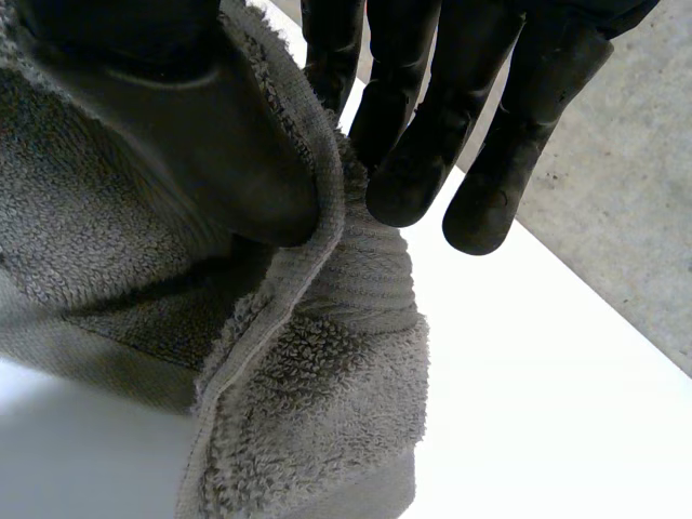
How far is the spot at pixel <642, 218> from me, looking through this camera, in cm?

Maybe 54.5 cm.

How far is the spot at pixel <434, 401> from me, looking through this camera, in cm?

Maybe 35.4 cm.

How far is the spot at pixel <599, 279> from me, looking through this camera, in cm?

Maybe 58.9 cm.

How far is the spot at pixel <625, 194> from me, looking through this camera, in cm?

Maybe 54.8 cm.

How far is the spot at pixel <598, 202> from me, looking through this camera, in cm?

Maybe 56.6 cm.

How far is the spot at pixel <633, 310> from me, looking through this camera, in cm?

Maybe 57.8 cm.

